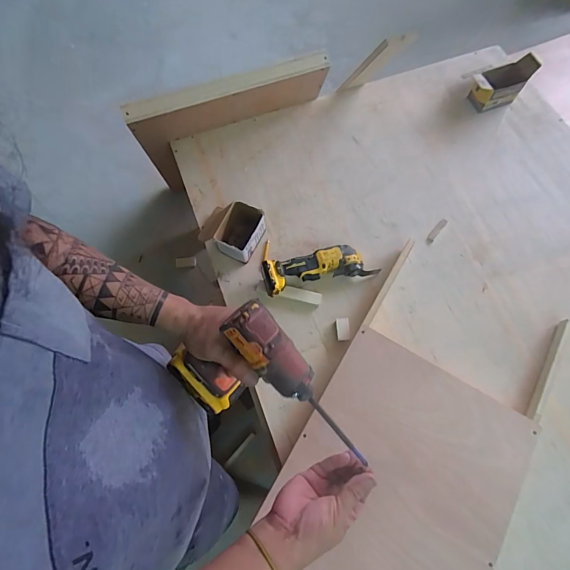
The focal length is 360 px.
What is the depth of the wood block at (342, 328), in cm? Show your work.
Opposite edges: (341, 318), (344, 341)
Real size ≈ 6.1 cm
Apparent size = √((344 − 341)² + (341 − 318)²) = 23 px
Distance = focal length × real size ÷ apparent size = 360 × 6.1 ÷ 23 = 95.5 cm
